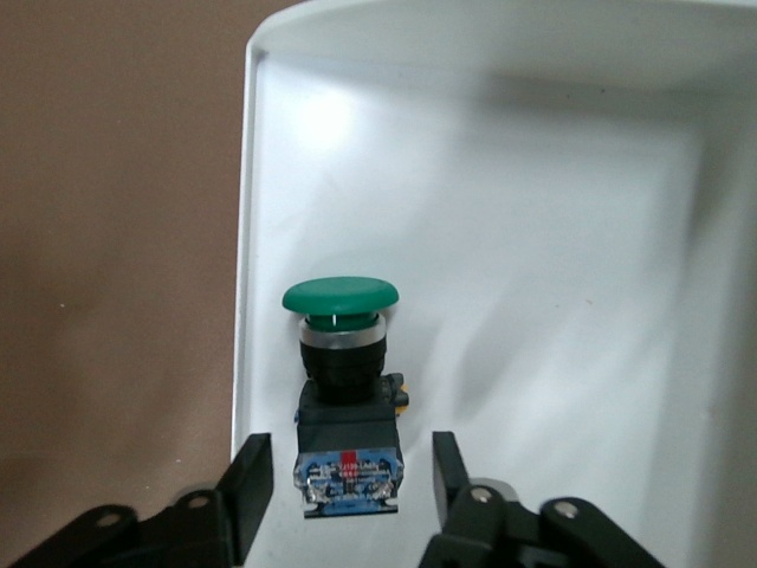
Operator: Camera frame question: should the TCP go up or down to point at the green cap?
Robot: up
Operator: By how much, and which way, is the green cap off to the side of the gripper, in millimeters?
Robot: left: 4 millimeters
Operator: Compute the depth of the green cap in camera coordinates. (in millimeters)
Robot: 159 millimeters
